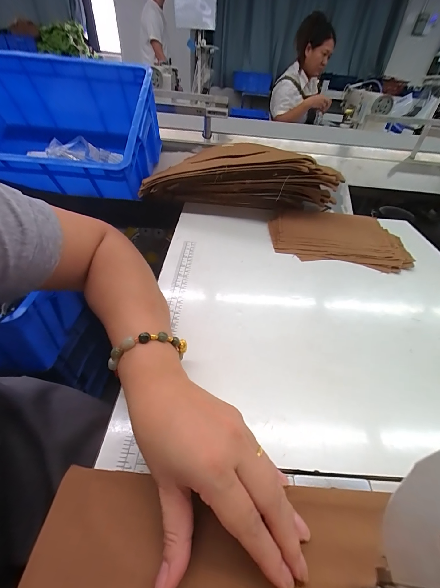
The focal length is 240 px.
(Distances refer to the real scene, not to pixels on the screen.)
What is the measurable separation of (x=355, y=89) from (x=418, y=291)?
1933mm

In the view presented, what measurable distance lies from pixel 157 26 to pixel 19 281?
2.761 metres

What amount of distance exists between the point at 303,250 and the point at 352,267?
9.2 cm

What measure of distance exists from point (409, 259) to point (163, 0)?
8.691 ft

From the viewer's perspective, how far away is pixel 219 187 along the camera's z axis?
51.0 centimetres

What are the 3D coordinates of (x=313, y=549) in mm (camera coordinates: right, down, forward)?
(67, 183, 176)

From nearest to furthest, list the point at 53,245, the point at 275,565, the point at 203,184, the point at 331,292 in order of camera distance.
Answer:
1. the point at 275,565
2. the point at 53,245
3. the point at 331,292
4. the point at 203,184

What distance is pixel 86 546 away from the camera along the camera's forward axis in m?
0.165

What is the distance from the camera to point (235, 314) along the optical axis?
0.544 meters

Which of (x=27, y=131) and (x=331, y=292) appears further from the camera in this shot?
(x=27, y=131)

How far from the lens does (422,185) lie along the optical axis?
2.551ft

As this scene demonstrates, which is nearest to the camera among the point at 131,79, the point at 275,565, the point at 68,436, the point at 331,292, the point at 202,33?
the point at 275,565

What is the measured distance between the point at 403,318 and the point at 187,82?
2.491m

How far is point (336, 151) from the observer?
85.5 centimetres

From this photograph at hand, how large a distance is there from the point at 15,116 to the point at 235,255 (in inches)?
32.02

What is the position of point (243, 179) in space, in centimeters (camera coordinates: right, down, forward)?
(4.5, -22.4, 48.0)

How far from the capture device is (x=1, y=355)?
540 millimetres

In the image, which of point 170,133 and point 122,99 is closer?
point 122,99

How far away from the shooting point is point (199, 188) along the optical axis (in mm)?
527

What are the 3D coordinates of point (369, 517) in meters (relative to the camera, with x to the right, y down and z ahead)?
(0.115, 0.172, 0.188)

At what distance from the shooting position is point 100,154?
60.8cm

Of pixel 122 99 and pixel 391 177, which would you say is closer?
pixel 122 99

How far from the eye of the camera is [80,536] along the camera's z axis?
6.65 inches
